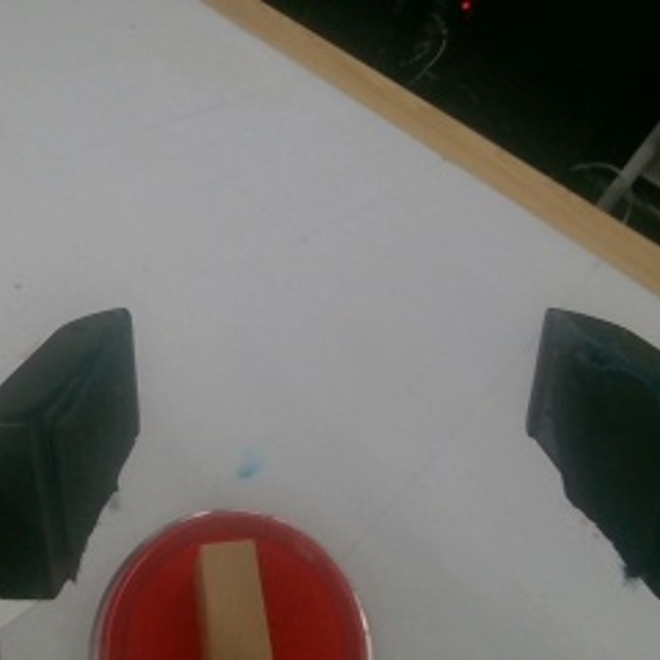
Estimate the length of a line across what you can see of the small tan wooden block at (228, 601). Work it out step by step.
True span ≈ 1.6 cm
Edges: (200, 604), (263, 599)
Apparent span = √((263 − 200)² + (604 − 599)²) = 63 px
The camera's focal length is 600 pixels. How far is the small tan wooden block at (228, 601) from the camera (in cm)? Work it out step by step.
Distance from the camera = focal length × true span / apparent span = 600 × 1.6 / 63 = 15.2 cm
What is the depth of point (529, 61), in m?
1.574
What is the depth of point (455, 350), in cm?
28.6
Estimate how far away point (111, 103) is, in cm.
35.8
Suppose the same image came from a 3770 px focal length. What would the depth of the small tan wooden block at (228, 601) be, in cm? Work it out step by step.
Distance from the camera = focal length × true span / apparent span = 3770 × 1.6 / 63 = 95.7 cm
